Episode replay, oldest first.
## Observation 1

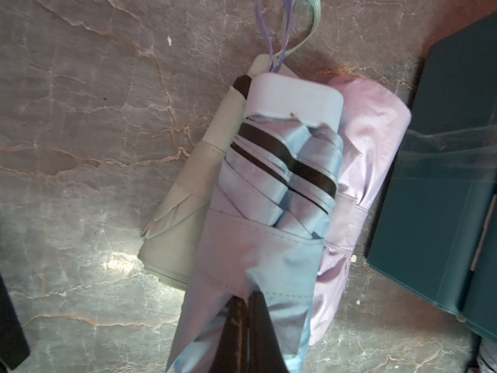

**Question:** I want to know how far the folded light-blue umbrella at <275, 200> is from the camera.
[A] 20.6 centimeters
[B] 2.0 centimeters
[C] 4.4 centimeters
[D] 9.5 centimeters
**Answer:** D

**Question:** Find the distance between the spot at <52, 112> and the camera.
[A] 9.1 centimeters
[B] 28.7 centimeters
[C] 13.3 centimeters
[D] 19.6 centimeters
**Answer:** C

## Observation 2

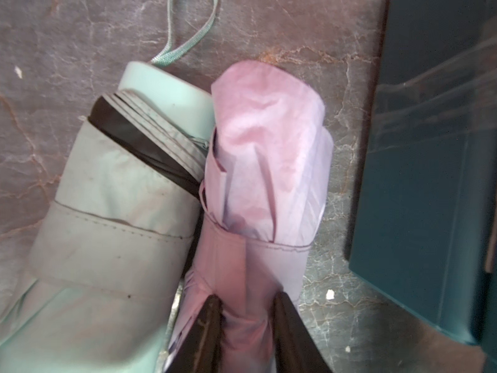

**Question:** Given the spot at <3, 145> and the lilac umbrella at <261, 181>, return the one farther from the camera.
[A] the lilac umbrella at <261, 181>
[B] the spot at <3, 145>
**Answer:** B

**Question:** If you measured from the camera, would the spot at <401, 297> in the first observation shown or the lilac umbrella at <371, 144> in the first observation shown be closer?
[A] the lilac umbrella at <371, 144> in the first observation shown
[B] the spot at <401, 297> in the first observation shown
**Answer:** A

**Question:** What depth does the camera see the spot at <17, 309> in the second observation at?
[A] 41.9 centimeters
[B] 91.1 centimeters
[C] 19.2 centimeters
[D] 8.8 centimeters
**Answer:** D

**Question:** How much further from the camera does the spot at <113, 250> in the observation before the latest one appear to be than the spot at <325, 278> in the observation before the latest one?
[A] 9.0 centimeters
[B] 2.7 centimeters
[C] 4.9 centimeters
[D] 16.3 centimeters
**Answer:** B

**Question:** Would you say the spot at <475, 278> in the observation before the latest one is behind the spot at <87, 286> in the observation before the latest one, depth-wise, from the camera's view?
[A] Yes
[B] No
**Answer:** B

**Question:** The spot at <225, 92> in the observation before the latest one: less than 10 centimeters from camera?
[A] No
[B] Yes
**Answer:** A

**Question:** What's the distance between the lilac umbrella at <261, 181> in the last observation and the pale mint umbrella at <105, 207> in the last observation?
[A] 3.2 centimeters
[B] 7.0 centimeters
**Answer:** B

